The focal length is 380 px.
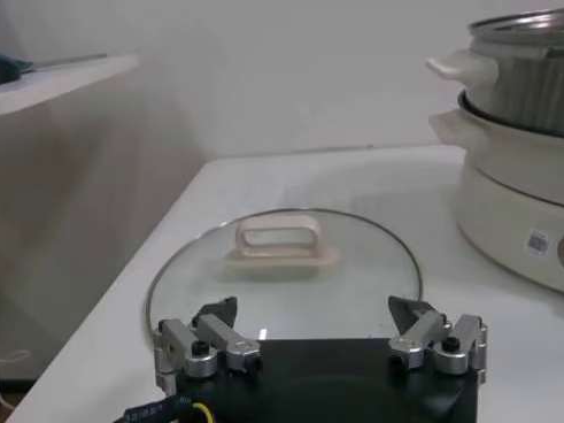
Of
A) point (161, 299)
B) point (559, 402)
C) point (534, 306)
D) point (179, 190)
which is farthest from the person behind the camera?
point (179, 190)

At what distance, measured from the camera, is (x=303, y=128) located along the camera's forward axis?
0.71 meters

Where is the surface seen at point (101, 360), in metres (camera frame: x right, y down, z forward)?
(-0.161, 0.132, 0.338)

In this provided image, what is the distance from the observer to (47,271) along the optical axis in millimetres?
942

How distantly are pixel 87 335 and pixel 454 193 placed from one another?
482 mm

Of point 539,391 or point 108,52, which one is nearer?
point 539,391

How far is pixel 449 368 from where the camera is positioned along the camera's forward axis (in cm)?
14.5

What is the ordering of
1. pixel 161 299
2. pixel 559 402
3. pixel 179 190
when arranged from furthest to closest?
pixel 179 190, pixel 161 299, pixel 559 402

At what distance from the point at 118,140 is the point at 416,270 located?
63.4cm

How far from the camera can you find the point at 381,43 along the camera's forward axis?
2.069ft

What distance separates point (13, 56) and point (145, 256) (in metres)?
0.53

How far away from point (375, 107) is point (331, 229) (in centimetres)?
31.3

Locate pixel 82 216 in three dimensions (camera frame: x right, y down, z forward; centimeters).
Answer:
(-44.7, 1.2, 85.6)

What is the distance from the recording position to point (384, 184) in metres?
0.57

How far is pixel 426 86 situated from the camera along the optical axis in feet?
2.14

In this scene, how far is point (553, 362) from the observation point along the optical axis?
27.8cm

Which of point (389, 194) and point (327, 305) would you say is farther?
point (389, 194)

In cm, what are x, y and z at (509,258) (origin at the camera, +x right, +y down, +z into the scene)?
(22.0, 4.5, 35.5)

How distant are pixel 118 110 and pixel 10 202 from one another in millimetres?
360

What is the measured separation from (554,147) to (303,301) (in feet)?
0.82

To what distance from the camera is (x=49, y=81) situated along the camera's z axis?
40.8cm

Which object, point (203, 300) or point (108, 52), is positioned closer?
point (203, 300)

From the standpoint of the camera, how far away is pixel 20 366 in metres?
1.14
